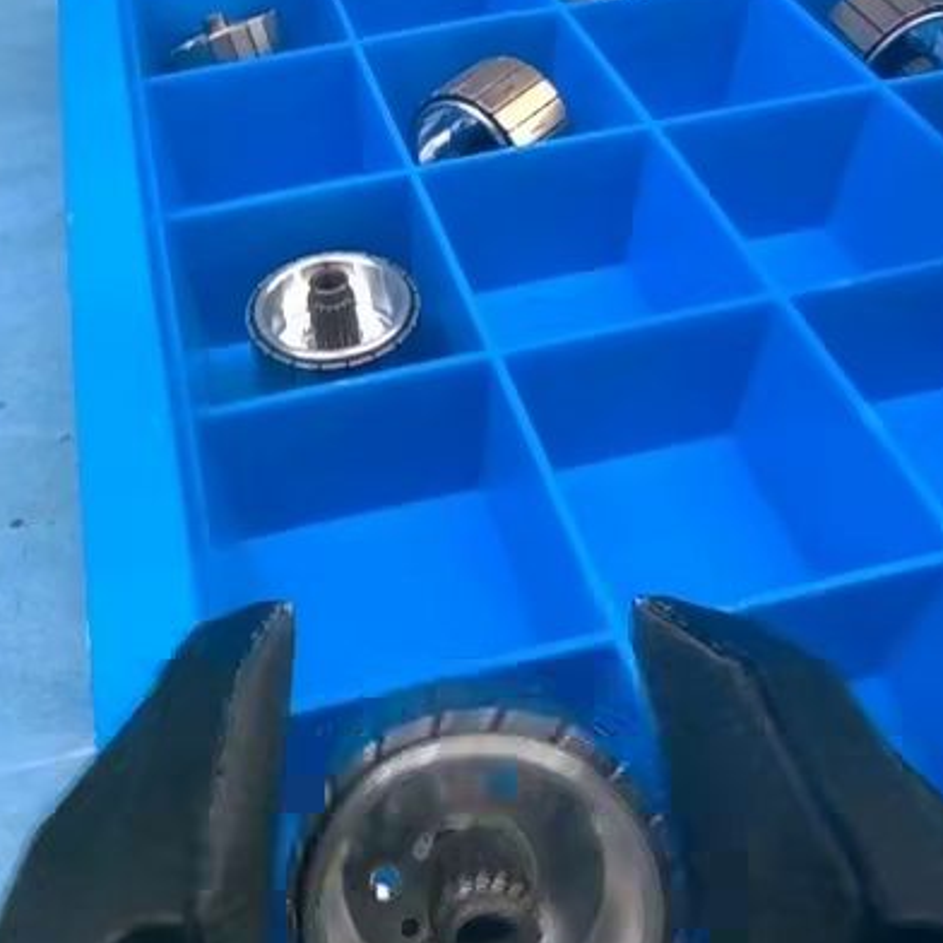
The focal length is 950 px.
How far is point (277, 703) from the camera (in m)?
0.098
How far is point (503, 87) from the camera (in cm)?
21.5
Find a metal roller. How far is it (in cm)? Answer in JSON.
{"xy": [479, 905], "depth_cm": 8.7}
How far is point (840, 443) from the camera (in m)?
0.153
